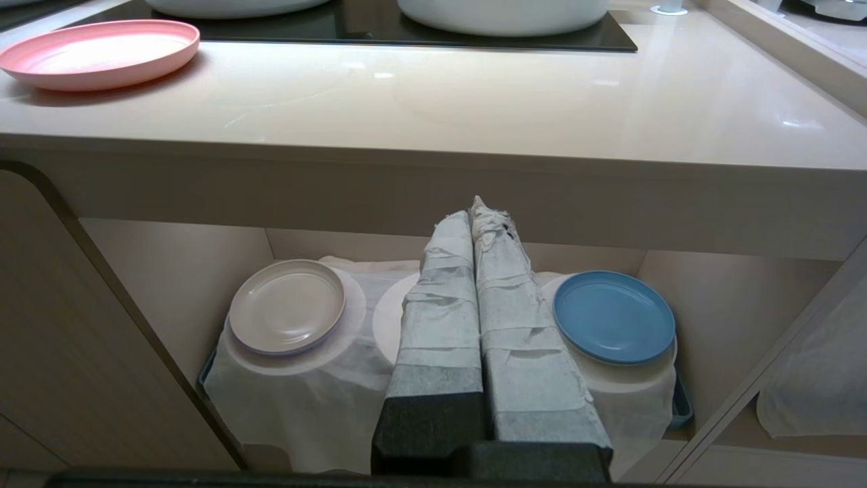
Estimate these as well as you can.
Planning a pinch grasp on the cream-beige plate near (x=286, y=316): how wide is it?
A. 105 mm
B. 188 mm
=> B.
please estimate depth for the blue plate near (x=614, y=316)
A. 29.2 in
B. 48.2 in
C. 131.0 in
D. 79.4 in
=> A.
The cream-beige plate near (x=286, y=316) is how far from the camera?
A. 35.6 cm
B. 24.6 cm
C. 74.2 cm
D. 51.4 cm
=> C.
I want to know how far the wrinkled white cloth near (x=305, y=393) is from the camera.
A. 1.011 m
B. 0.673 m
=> B.
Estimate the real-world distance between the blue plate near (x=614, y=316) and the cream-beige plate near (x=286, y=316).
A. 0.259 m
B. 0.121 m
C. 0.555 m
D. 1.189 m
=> C.
